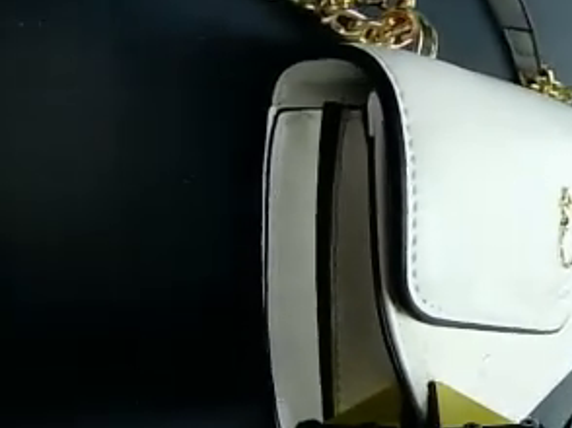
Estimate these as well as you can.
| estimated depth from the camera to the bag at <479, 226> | 9 cm |
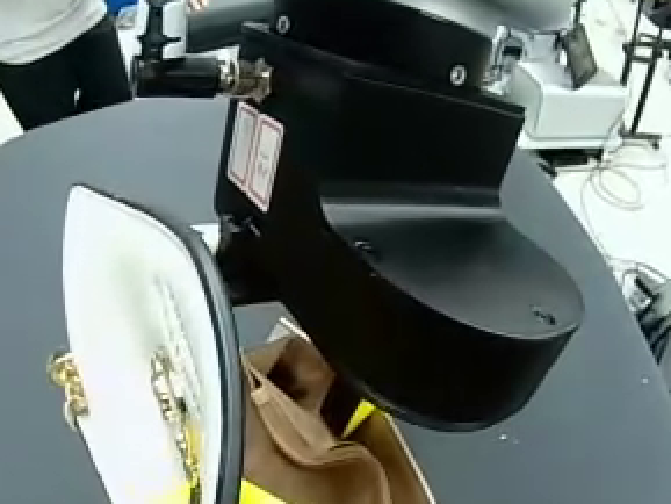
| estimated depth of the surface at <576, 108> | 171 cm |
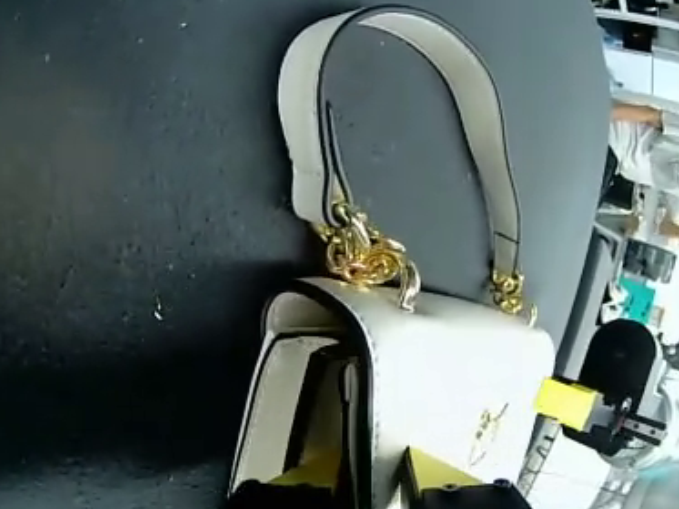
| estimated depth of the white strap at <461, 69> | 14 cm |
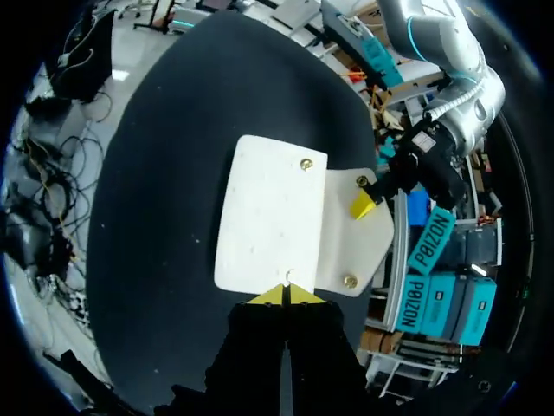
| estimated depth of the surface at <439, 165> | 16 cm |
